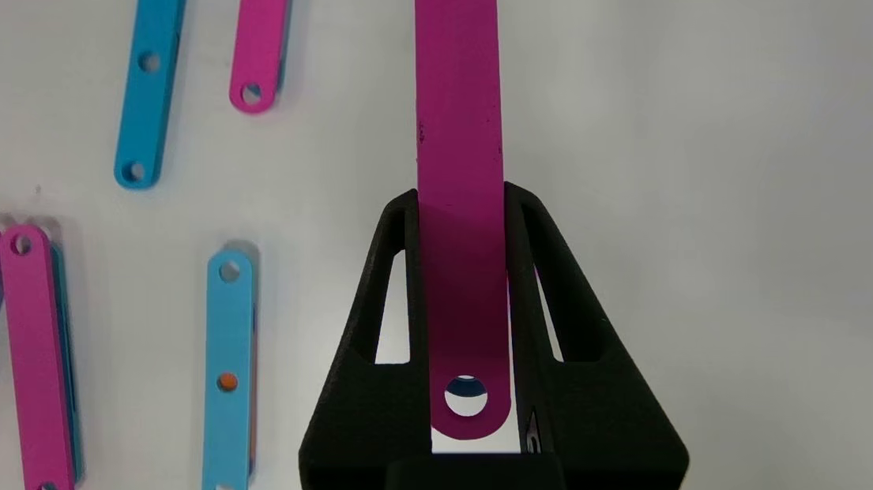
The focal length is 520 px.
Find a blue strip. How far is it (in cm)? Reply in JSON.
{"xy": [129, 156], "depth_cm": 23.2}
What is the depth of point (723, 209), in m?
0.250
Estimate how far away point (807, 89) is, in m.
0.252
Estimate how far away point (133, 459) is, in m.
0.242
